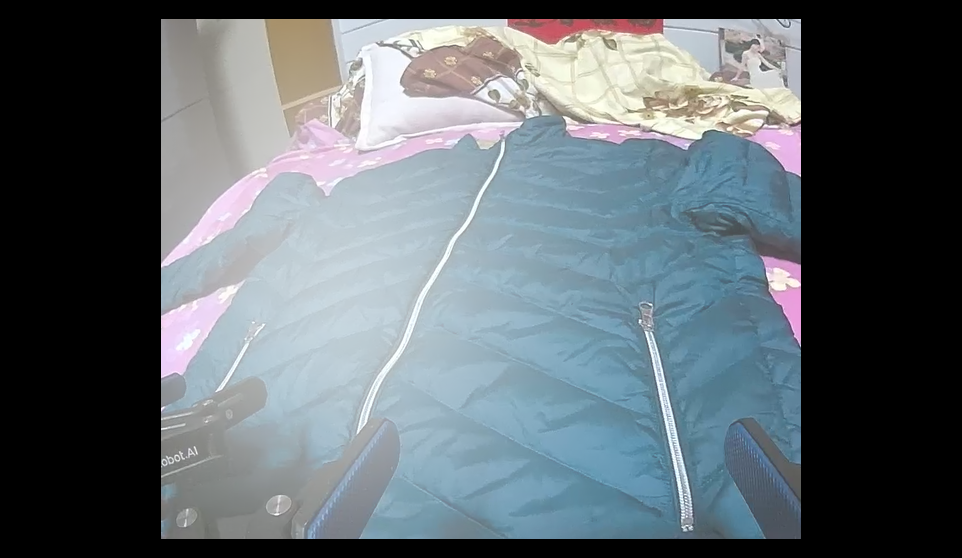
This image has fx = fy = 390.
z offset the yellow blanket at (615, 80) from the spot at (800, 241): 624 millimeters
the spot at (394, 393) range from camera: 235 millimeters
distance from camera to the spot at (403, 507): 176 millimeters
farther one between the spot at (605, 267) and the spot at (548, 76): The spot at (548, 76)
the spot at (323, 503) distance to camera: 70 millimeters
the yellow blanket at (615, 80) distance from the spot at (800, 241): 805 millimeters
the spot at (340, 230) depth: 454 millimeters
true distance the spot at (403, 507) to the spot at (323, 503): 128 millimeters
